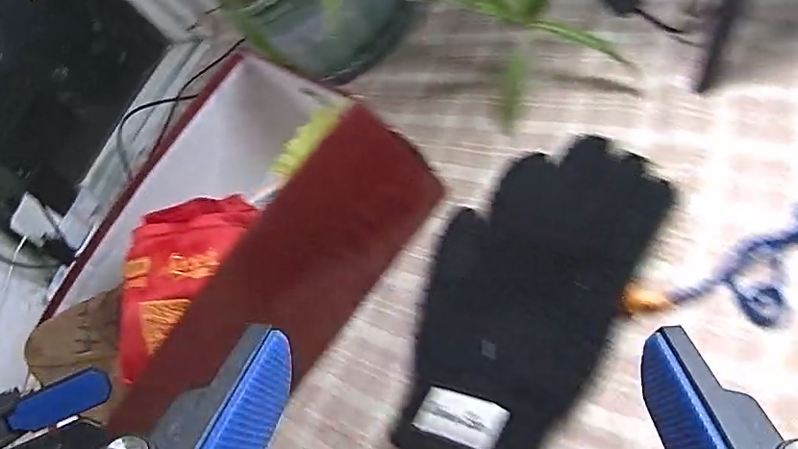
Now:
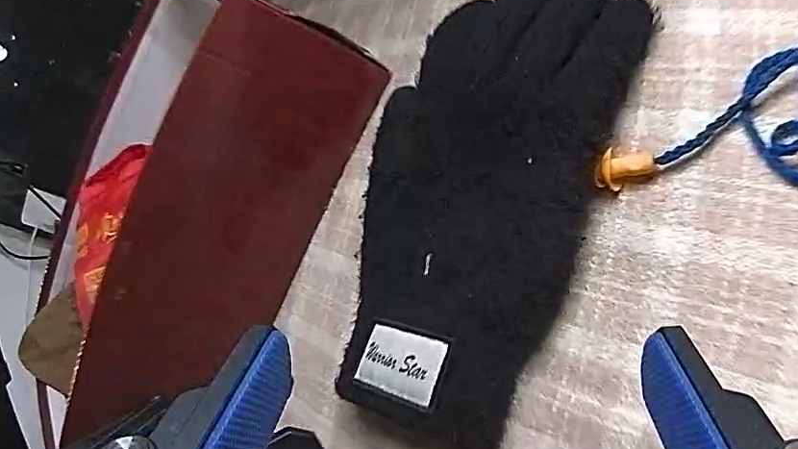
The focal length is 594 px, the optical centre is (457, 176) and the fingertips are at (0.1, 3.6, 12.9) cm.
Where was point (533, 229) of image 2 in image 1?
[565, 332]
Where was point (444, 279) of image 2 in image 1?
[493, 359]
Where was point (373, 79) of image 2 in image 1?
[429, 192]
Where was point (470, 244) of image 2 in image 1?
[515, 337]
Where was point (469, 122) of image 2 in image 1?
[524, 248]
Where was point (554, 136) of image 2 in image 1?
[590, 269]
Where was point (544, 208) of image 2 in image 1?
[576, 318]
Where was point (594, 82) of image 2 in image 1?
[624, 236]
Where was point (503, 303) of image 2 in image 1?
[537, 381]
